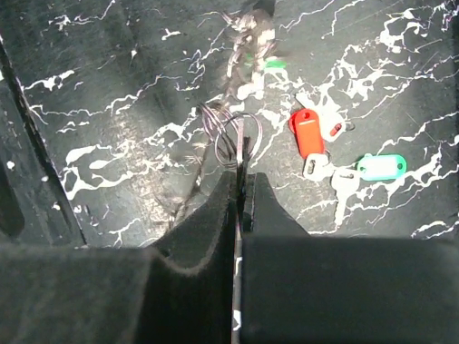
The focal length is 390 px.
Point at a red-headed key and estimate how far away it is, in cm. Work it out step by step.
Pixel: (303, 122)
Edges: (300, 109), (312, 152)
Size in the image = √((312 − 300)² + (152 − 109)²) = 45 px
Real size ≈ 4.0 cm
Depth = focal length × real size / size in the image = 390 × 4.0 / 45 = 34.7 cm
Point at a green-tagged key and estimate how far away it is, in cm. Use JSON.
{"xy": [384, 166], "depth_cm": 36.2}
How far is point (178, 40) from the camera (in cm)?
33.7
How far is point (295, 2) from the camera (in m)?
0.35
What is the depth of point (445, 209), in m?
0.38
